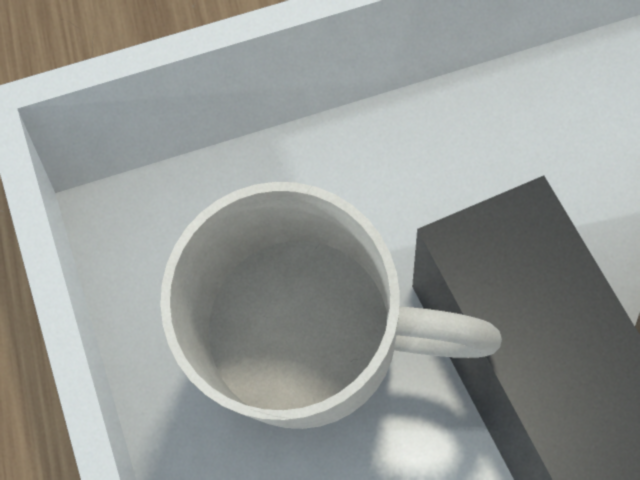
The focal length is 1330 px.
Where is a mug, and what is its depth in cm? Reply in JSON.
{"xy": [296, 307], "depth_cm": 52.4}
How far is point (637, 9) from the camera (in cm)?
61.2
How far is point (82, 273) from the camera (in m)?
0.568
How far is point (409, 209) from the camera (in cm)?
57.7
